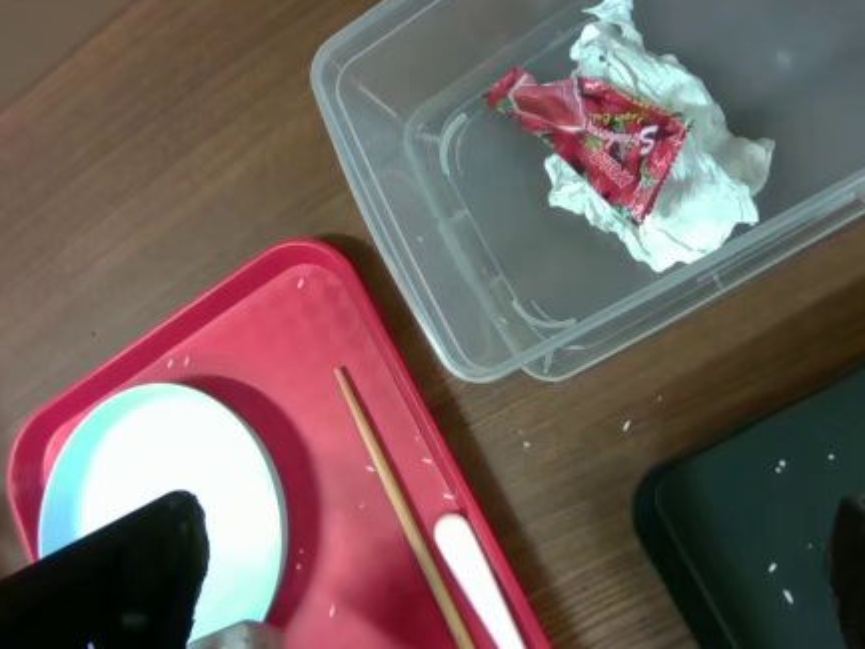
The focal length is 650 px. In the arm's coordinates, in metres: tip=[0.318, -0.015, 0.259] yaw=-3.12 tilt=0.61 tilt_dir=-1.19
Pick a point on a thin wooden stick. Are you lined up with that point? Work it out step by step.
Thin wooden stick: at (342, 376)
Where the gripper would land if it went straight down: (634, 420)
Gap right in the picture ≈ -0.176 m
Gap up in the picture ≈ 0.023 m
Picture right, in the arm's axes = (cos(yaw), sin(yaw)) = (cos(-3.12), sin(-3.12)) = (-1.000, -0.022)
Picture up, in the arm's axes = (-sin(yaw), cos(yaw)) = (0.022, -1.000)
Move = gap right · picture right + gap up · picture up = -0.176 · (-1.000, -0.022) + 0.023 · (0.022, -1.000) = (0.177, -0.019) m
Goal = tip + move = (0.318, -0.015) + (0.177, -0.019) = (0.495, -0.034) m
Distance to move = √(0.177² + (-0.019)²) = 0.178 m
Lined up (within 0.02 m)? 0.178 ≥ 0.02, so no
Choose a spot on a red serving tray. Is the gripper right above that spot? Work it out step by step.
Red serving tray: at (252, 346)
Where the gripper would land if it went straight down: (634, 420)
Gap right in the picture ≈ -0.243 m
Gap up in the picture ≈ 0.041 m
Picture right, in the arm's axes = (cos(yaw), sin(yaw)) = (cos(-3.12), sin(-3.12)) = (-1.000, -0.022)
Picture up, in the arm's axes = (-sin(yaw), cos(yaw)) = (0.022, -1.000)
Move = gap right · picture right + gap up · picture up = -0.243 · (-1.000, -0.022) + 0.041 · (0.022, -1.000) = (0.244, -0.036) m
Goal = tip + move = (0.318, -0.015) + (0.244, -0.036) = (0.562, -0.051) m
Distance to move = √(0.244² + (-0.036)²) = 0.247 m
Lined up (within 0.02 m)? 0.247 ≥ 0.02, so no
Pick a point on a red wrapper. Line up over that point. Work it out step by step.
Red wrapper: at (616, 138)
Where the gripper would land if it went straight down: (634, 420)
Gap right in the picture ≈ -0.003 m
Gap up in the picture ≈ 0.141 m
Picture right, in the arm's axes = (cos(yaw), sin(yaw)) = (cos(-3.12), sin(-3.12)) = (-1.000, -0.022)
Picture up, in the arm's axes = (-sin(yaw), cos(yaw)) = (0.022, -1.000)
Move = gap right · picture right + gap up · picture up = -0.003 · (-1.000, -0.022) + 0.141 · (0.022, -1.000) = (0.006, -0.141) m
Goal = tip + move = (0.318, -0.015) + (0.006, -0.141) = (0.324, -0.156) m
Distance to move = √(0.006² + (-0.141)²) = 0.141 m
Lined up to begin with (within 0.02 m)? 0.141 ≥ 0.02, so no
